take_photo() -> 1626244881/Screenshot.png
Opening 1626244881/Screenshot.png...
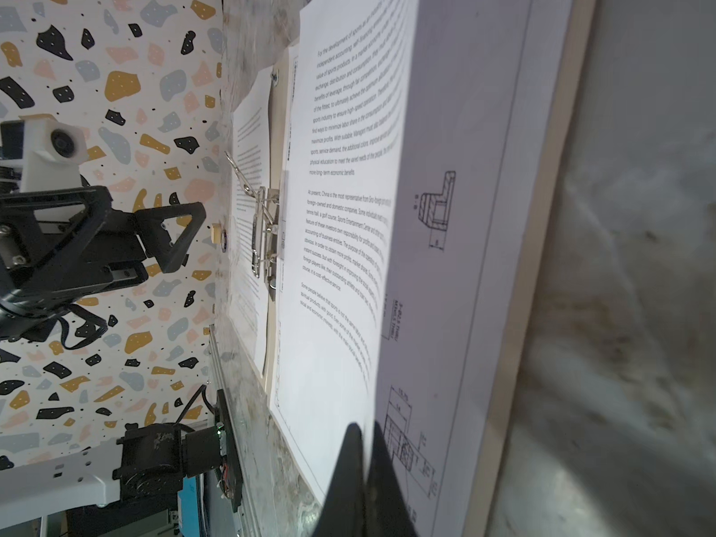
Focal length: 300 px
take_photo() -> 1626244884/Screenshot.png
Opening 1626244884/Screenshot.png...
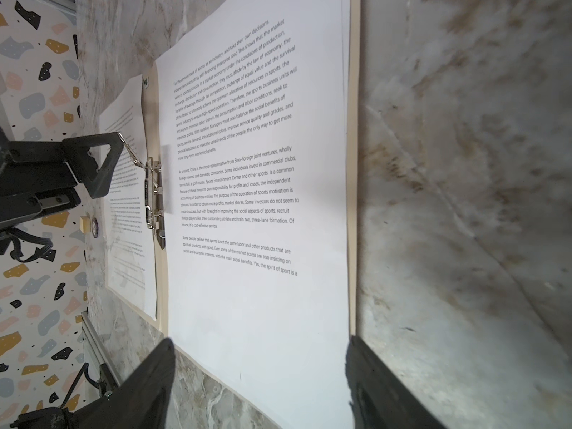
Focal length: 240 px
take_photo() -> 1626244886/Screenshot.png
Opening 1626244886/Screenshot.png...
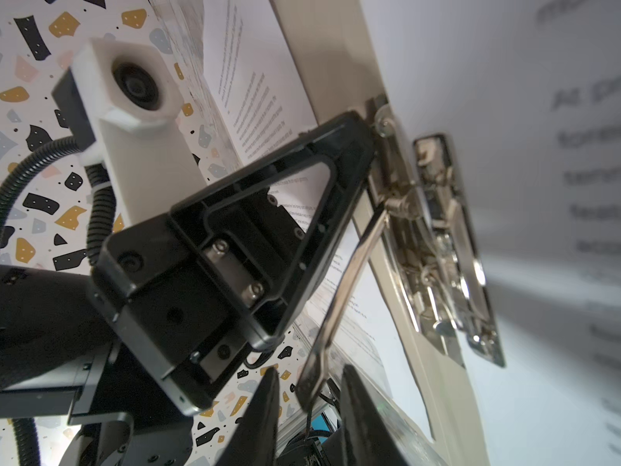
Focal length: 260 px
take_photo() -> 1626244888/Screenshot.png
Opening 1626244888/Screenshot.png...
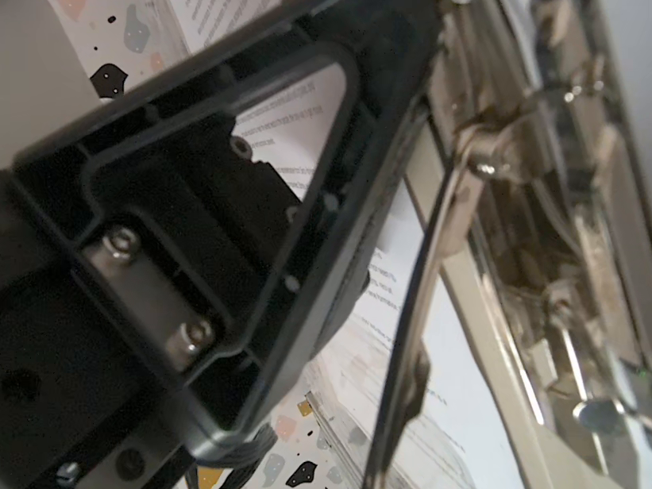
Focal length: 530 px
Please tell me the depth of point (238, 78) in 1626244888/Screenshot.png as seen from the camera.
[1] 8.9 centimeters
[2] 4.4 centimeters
1

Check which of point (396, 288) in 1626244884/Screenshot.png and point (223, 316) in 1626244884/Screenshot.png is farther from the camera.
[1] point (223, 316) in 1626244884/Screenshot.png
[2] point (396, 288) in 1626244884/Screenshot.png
1

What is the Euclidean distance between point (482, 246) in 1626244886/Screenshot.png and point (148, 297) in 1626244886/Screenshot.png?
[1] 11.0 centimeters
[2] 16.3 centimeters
1

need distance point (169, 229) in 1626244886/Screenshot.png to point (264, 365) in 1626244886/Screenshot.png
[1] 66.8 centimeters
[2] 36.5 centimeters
1

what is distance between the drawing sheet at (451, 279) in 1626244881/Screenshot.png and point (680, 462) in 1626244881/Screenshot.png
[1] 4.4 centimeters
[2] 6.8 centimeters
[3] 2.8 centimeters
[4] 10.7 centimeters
2

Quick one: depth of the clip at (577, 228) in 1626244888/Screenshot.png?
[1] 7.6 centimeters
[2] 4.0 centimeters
1

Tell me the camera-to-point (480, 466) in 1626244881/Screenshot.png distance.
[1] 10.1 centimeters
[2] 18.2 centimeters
1

